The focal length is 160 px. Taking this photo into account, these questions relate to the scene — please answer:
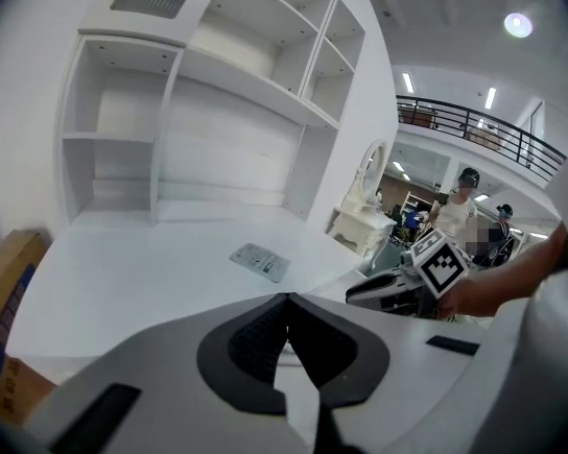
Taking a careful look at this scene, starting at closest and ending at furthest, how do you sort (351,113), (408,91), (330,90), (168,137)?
(168,137)
(330,90)
(351,113)
(408,91)

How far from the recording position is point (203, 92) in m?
0.46

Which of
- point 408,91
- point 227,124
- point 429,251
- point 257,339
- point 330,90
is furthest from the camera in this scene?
point 408,91

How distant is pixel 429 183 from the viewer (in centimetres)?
378.4

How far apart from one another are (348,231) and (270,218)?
98.1cm

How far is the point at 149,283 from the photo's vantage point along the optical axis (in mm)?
250

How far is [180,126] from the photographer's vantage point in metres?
0.48

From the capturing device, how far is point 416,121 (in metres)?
2.79

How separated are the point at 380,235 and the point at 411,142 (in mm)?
3289

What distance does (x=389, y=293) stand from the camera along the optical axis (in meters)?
0.21

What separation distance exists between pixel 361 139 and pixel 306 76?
1.06m

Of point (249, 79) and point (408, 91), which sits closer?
point (249, 79)

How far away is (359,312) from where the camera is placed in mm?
74

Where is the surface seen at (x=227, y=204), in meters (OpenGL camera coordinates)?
(-0.276, 0.110, -0.737)

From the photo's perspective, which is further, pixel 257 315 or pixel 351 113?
pixel 351 113

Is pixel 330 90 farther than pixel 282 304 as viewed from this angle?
Yes

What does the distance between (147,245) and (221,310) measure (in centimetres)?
40.1

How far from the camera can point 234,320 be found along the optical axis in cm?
6.9

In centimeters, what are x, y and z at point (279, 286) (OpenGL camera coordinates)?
(-1.1, -14.5, -37.4)

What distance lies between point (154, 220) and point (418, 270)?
0.62 m

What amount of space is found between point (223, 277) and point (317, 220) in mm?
1182

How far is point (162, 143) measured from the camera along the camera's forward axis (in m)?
0.48

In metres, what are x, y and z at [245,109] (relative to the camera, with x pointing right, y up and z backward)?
(-0.173, 0.531, -0.595)
